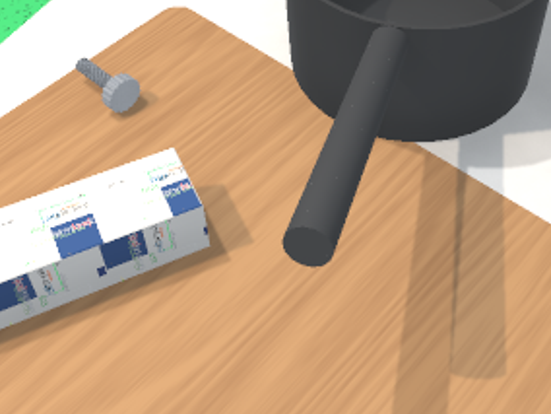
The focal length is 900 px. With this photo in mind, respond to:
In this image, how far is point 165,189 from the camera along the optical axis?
49.0 cm

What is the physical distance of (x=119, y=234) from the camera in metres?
0.47

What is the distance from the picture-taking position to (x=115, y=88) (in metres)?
0.56

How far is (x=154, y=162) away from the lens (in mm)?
503

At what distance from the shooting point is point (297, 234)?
0.36 metres

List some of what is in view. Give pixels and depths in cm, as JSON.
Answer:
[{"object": "bolt", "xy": [115, 90], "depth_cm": 56.3}, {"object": "box", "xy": [10, 265], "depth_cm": 46.6}]

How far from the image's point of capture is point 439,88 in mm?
513

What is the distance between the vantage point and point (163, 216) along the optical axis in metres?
0.48

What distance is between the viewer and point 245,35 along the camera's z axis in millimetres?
621
